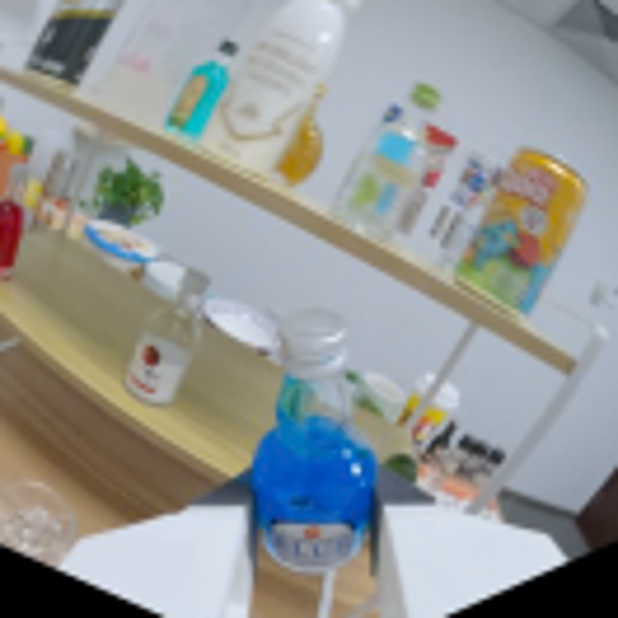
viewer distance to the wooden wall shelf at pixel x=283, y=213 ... 206 mm
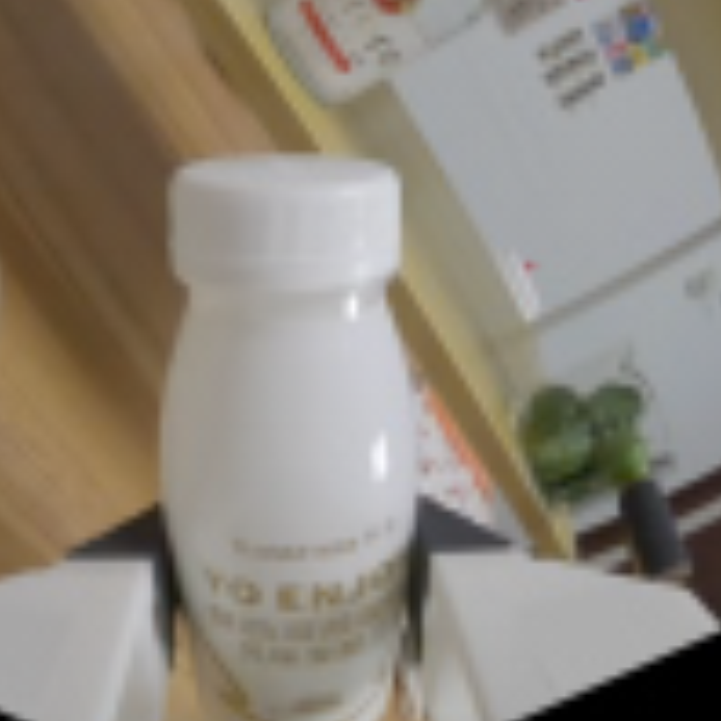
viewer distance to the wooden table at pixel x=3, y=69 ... 276 mm
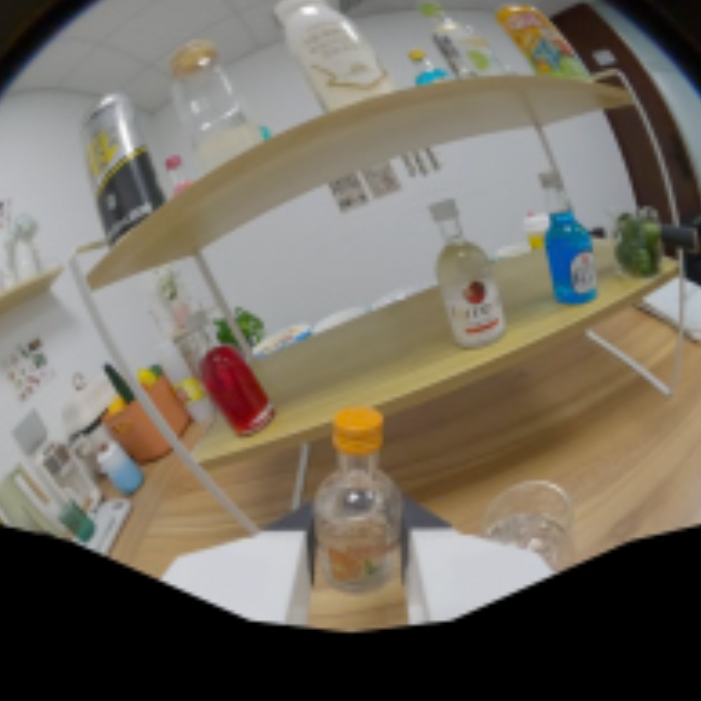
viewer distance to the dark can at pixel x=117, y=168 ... 144 mm
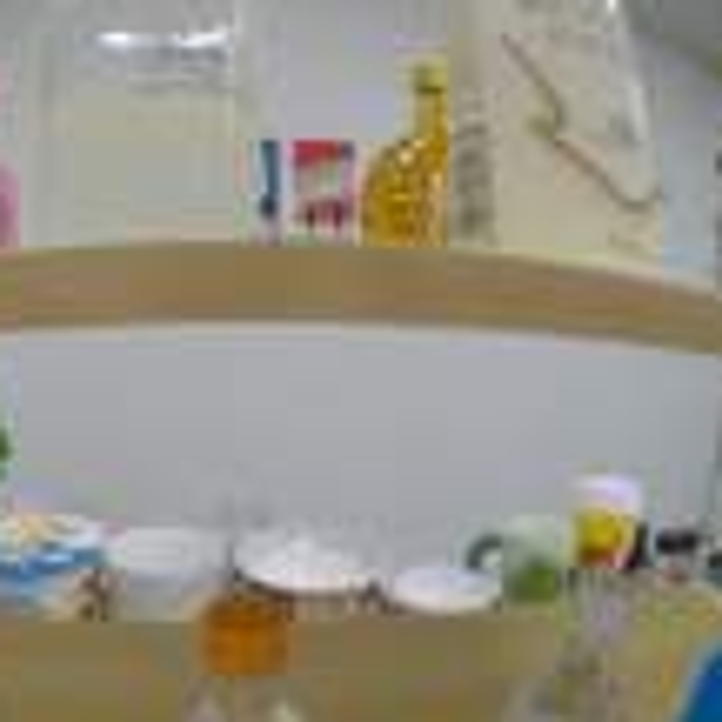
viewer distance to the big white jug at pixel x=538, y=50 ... 110 mm
